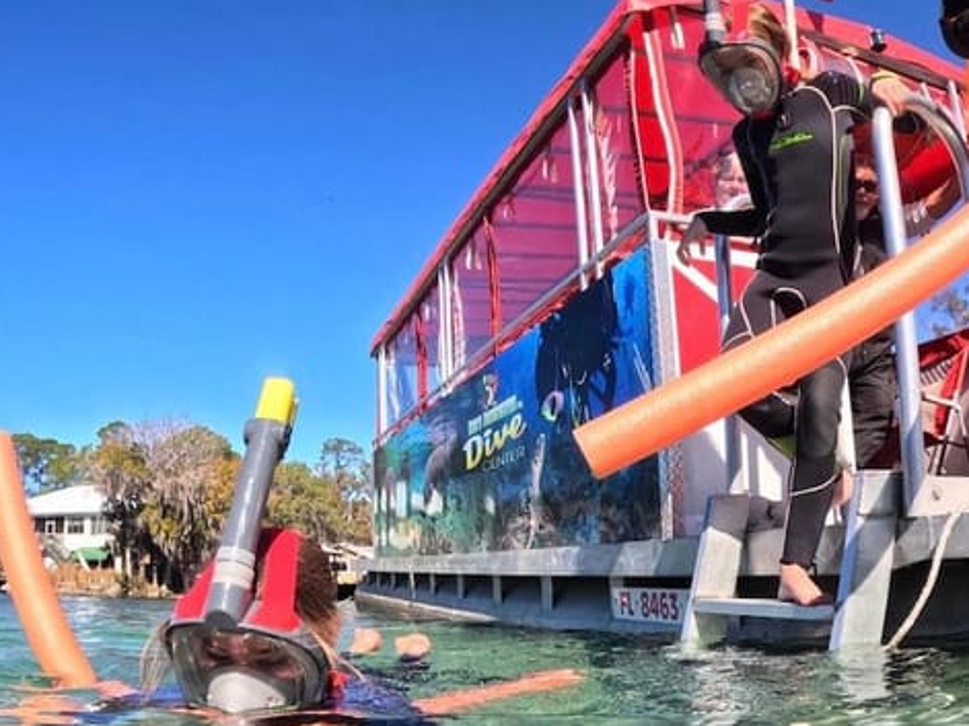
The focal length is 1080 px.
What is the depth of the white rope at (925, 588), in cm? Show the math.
Opposite edges: (963, 506), (892, 652)
Actual size ≈ 44.0 cm
Apparent size = √((963 − 892)² + (652 − 506)²) = 162 px
Distance = focal length × actual size ÷ apparent size = 1080 × 44.0 ÷ 162 = 293.3 cm
